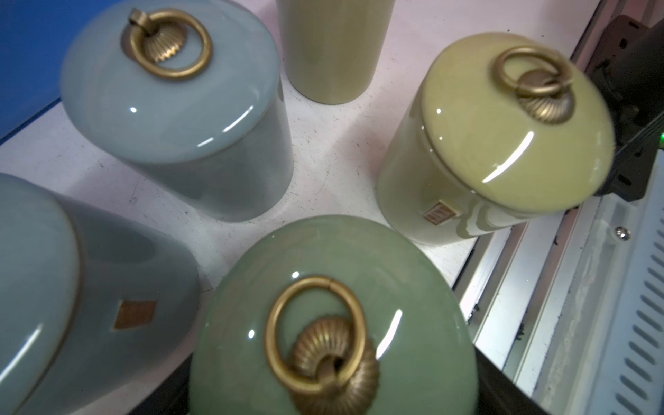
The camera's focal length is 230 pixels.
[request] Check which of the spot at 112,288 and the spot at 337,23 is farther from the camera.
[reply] spot at 337,23
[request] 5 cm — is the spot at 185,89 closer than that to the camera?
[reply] No.
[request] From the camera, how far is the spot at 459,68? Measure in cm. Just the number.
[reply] 9.2
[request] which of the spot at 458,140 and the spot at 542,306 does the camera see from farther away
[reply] spot at 542,306
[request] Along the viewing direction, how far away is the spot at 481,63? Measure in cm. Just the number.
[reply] 9.1
